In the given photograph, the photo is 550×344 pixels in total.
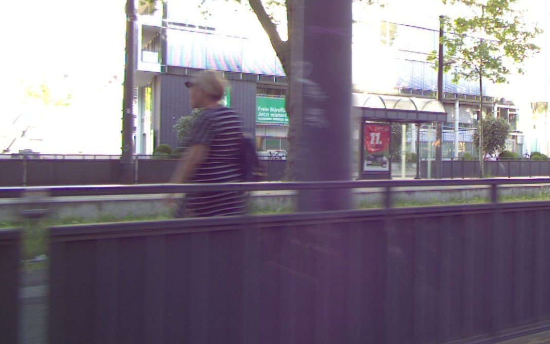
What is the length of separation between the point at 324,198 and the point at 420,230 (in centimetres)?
622

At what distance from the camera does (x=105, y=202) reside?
11.2 meters

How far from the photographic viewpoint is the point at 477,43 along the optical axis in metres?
18.6

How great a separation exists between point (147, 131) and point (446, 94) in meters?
28.9

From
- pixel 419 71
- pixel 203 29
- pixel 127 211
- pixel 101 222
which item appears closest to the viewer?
pixel 101 222

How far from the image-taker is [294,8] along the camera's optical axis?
2.44 metres

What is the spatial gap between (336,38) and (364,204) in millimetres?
9422

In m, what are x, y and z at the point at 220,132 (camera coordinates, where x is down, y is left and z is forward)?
(-0.23, 0.32, 3.18)

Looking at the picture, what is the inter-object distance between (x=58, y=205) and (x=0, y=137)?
51.7 meters

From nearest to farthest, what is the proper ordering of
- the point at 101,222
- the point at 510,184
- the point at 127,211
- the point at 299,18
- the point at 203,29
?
1. the point at 299,18
2. the point at 101,222
3. the point at 127,211
4. the point at 510,184
5. the point at 203,29

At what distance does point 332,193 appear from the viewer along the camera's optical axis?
8.03 feet

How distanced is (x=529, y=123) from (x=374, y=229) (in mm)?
55270

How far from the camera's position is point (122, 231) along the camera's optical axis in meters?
8.49

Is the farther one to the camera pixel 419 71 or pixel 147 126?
pixel 419 71

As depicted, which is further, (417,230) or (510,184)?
(510,184)

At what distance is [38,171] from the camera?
15468mm

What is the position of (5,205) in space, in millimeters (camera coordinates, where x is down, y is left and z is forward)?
(580, 4983, 10600)

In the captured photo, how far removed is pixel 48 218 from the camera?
32.8 feet

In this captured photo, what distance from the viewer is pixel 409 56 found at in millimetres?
46022

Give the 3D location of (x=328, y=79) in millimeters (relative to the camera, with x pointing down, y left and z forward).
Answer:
(-436, -263, 2458)

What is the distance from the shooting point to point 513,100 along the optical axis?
177ft

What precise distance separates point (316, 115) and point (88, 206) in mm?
9572

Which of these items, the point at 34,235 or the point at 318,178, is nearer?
the point at 318,178
